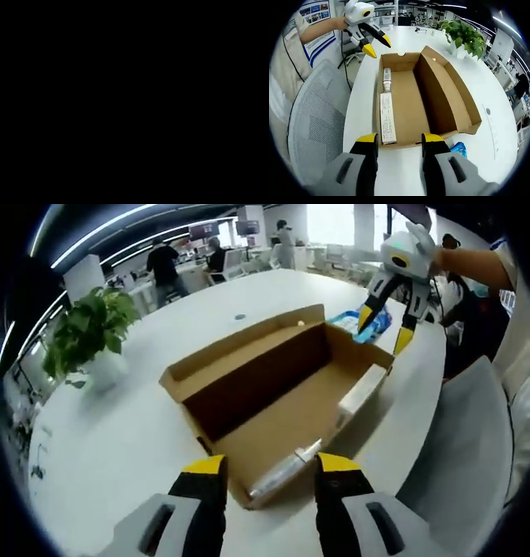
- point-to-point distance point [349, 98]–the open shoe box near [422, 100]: 0.256 m.
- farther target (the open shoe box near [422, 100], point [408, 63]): Point [408, 63].
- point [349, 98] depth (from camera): 0.278 m.
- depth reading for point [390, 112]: 0.183 m.
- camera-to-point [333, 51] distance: 1.317 m.
